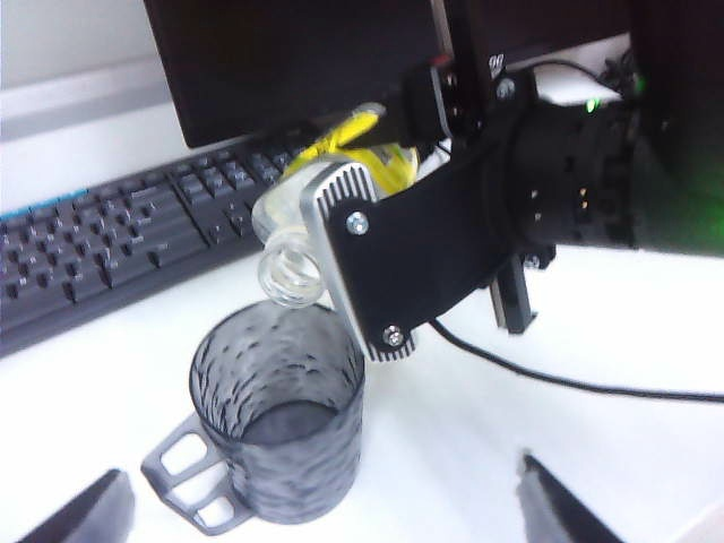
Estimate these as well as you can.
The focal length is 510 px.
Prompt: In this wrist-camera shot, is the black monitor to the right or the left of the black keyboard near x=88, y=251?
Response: right

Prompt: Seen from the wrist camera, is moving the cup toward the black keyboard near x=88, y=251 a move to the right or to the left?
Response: left

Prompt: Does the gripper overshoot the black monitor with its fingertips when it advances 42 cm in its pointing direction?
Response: yes

